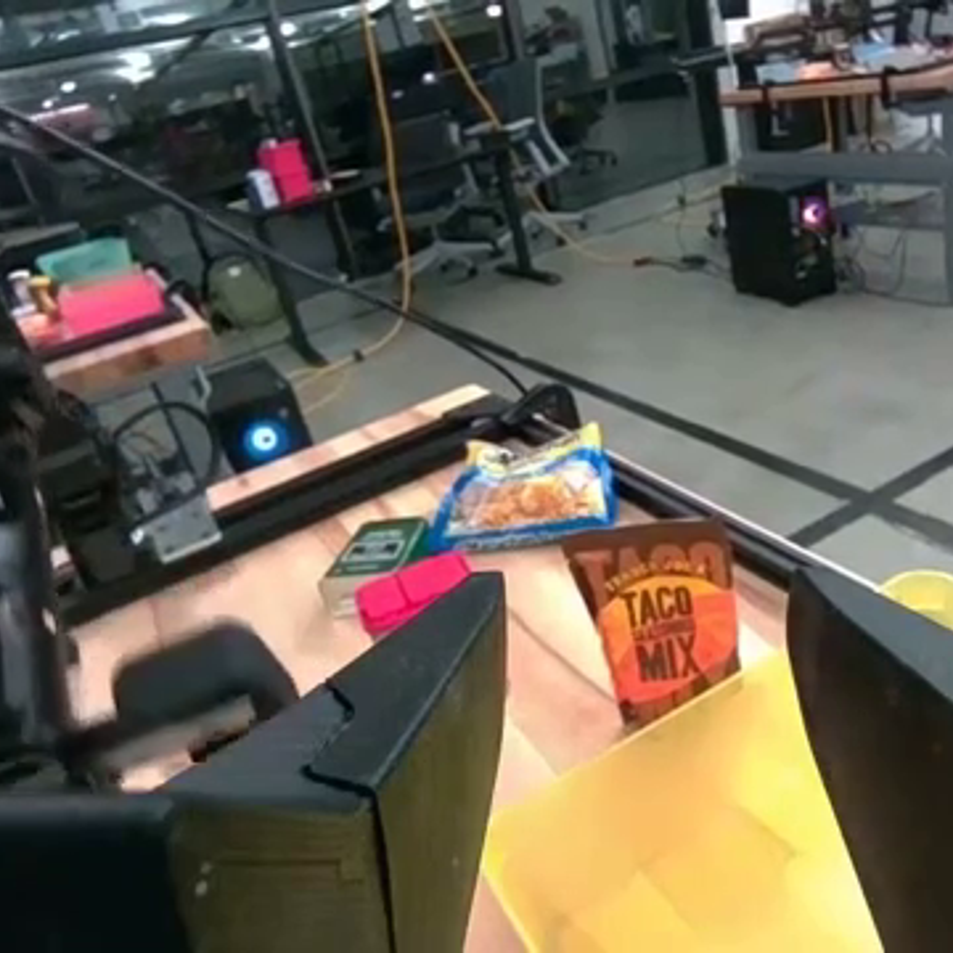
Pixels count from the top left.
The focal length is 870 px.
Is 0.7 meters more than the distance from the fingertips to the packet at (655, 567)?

Yes

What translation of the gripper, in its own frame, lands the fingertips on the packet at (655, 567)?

Right 0.023 meters, then down 0.133 meters, then forward 0.274 meters

